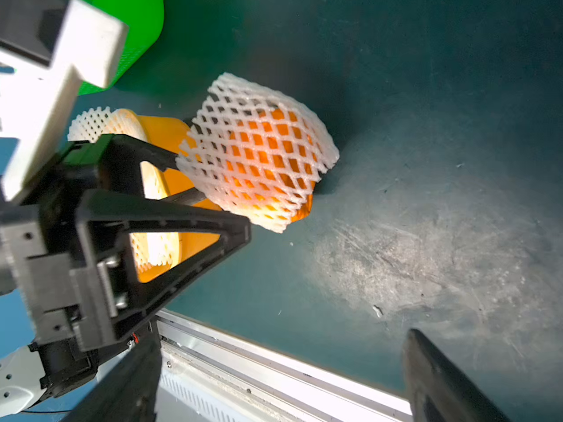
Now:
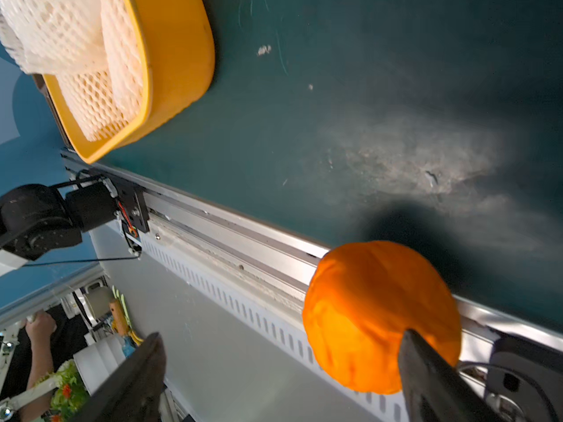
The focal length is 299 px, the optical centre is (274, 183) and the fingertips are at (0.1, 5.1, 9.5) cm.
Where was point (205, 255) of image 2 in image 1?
[215, 381]
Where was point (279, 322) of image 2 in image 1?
out of view
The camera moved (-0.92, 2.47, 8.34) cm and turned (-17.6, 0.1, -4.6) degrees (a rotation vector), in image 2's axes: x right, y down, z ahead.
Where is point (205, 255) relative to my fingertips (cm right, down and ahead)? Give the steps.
Same point in image 1: (215, 381)
Lens distortion: small
With the camera's turn undone = (215, 381) rotated by (17.6, -0.1, 4.6) degrees = (212, 264)
Shift in y = 264 - 255 = 9 px, too small to triangulate
Estimated depth ≈ 34.7 cm
Right of the camera ≈ -8.1 cm
Down from the camera ≈ 7.8 cm
From the fingertips = (right, down, depth) - fingertips = (-8.1, 7.8, 34.7) - (0.1, 5.1, 9.5) = (-8.2, 2.7, 25.2) cm
Between the fingers? no
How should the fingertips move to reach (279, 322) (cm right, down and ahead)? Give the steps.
Same point in image 1: out of view, so can't triangulate
Estimated depth ≈ 28.7 cm
Right of the camera ≈ 0.5 cm
Down from the camera ≈ 12.4 cm
From the fingertips = (right, down, depth) - fingertips = (0.5, 12.4, 28.7) - (0.1, 5.1, 9.5) = (0.4, 7.3, 19.2) cm
Between the fingers? no
